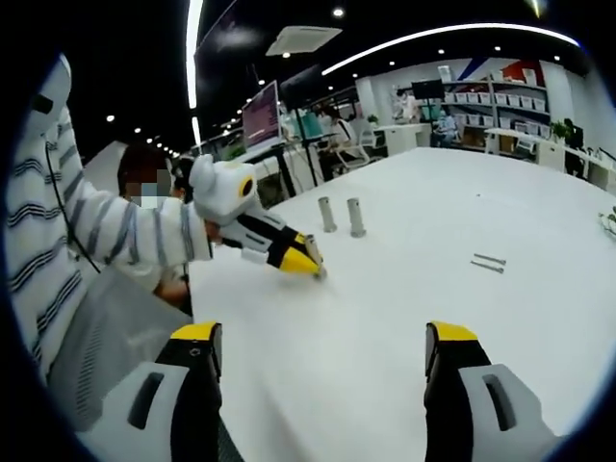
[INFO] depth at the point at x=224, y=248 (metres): 0.442
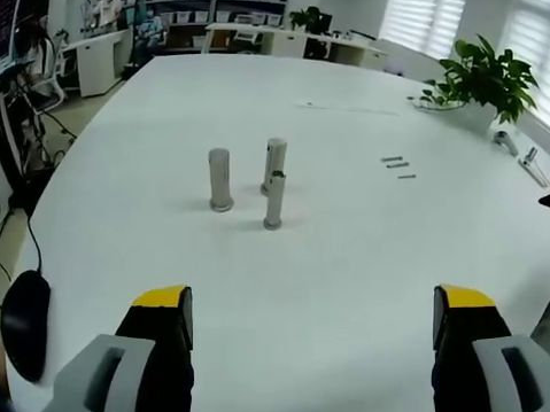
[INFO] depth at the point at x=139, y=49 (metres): 2.682
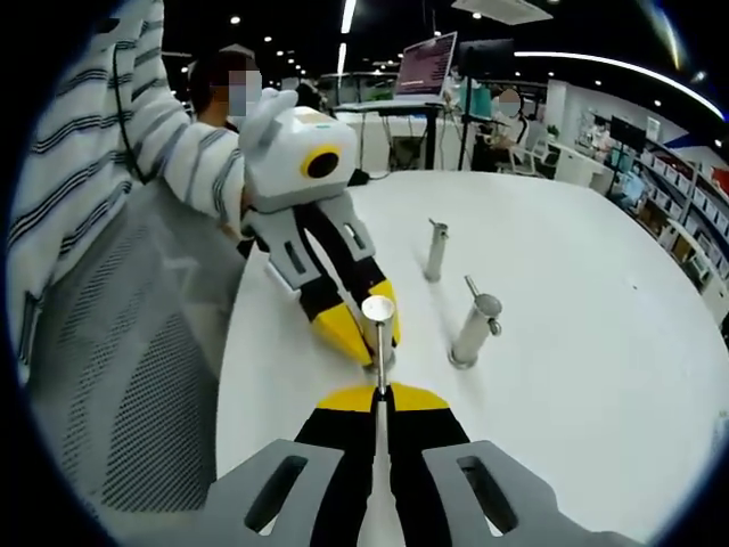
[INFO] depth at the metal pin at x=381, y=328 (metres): 0.143
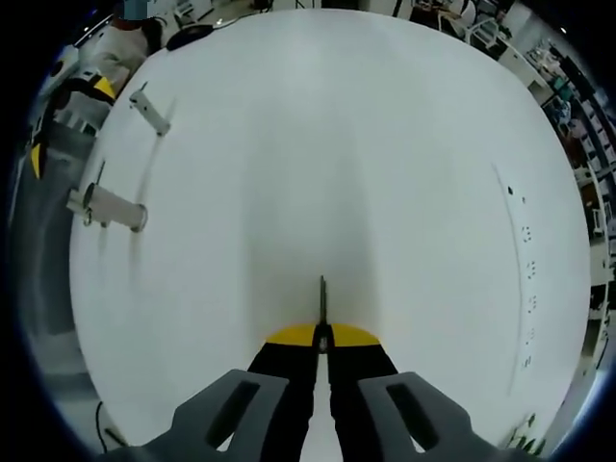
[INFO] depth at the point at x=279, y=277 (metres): 0.127
